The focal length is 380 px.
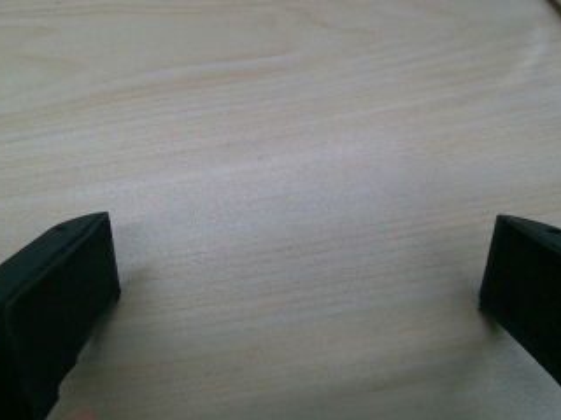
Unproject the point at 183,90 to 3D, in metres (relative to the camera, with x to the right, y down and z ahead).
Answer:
(-0.034, -0.042, 0.133)

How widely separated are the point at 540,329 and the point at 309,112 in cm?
9.0

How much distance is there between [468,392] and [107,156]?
4.83 inches

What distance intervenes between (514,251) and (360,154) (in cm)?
5.7

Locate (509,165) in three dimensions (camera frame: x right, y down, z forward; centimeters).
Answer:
(7.3, -1.4, 12.4)

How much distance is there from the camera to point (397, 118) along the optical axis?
131 mm

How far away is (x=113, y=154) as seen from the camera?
120 millimetres

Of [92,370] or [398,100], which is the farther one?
[398,100]

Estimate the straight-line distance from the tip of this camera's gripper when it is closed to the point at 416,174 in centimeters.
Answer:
4.3

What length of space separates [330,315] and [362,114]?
0.226 feet

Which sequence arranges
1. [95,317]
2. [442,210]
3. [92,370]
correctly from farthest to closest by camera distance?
[442,210], [92,370], [95,317]

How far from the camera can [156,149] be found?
122 mm

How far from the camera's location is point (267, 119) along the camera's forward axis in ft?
0.421

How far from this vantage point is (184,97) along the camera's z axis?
0.433 feet

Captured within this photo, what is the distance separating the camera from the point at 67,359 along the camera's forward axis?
0.215ft

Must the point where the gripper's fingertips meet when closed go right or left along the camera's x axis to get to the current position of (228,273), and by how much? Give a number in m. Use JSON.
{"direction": "left", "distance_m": 0.019}

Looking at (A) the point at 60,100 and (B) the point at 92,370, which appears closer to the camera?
(B) the point at 92,370

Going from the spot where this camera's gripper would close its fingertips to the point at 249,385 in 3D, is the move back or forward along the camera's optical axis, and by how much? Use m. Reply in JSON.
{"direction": "back", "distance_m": 0.019}

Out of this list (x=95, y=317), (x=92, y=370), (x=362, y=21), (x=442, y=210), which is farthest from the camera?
(x=362, y=21)

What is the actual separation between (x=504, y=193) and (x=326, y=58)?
7.6cm

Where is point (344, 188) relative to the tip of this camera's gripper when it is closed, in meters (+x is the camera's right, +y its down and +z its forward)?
(0.015, -0.014, 0.004)

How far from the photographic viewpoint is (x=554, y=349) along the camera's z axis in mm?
68

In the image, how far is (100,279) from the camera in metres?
0.076

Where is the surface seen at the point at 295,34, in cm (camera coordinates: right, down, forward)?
(0.6, -6.8, 14.7)

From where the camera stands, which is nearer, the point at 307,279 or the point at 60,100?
the point at 307,279

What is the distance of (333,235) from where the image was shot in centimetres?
11.2

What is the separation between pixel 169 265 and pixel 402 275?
6.6 cm
